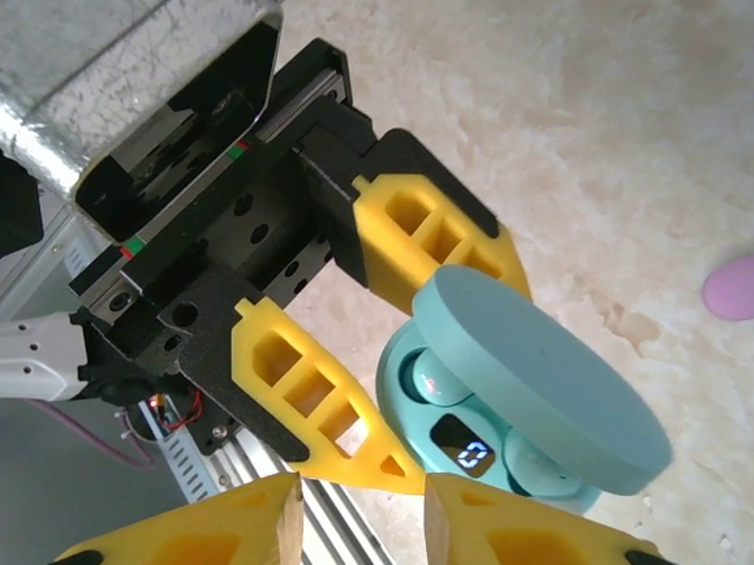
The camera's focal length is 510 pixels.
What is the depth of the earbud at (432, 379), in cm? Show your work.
Real span ~ 1.4 cm
Edges: (415, 362), (456, 404)
Span in the image = sqrt((456 - 415)**2 + (404 - 362)**2) = 59 px
Depth = focal length * real span / span in the image = 510 * 1.4 / 59 = 12.1 cm
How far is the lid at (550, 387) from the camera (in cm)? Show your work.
Real span ~ 5.6 cm
Edges: (426, 284), (657, 475)
Span in the image = sqrt((657 - 426)**2 + (475 - 284)**2) = 300 px
Depth = focal length * real span / span in the image = 510 * 5.6 / 300 = 9.5 cm
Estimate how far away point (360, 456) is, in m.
0.122
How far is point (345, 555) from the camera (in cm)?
45.9
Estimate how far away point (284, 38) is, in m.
0.585
